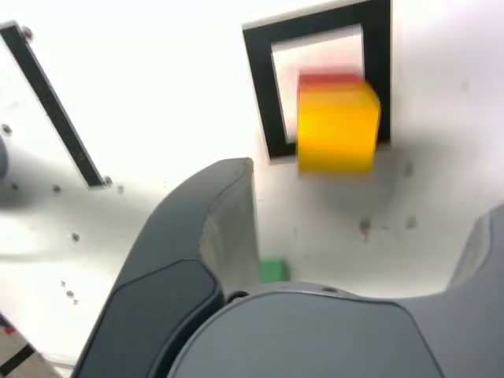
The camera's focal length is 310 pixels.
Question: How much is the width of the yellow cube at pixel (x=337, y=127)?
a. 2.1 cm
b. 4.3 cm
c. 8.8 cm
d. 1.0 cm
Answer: b. 4.3 cm

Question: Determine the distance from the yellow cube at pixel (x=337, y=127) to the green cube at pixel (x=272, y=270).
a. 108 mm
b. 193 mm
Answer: b. 193 mm

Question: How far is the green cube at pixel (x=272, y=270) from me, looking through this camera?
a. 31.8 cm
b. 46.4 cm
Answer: a. 31.8 cm

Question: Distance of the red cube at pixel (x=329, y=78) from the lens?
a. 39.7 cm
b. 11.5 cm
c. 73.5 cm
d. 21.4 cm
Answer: d. 21.4 cm

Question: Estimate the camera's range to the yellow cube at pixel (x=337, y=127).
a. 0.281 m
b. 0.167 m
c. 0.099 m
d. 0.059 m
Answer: b. 0.167 m

